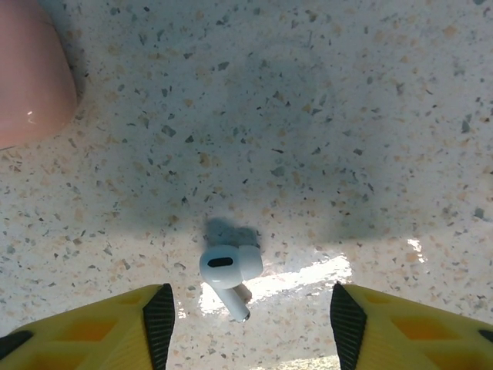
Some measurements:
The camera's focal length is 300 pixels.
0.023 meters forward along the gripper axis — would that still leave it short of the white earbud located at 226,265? No.
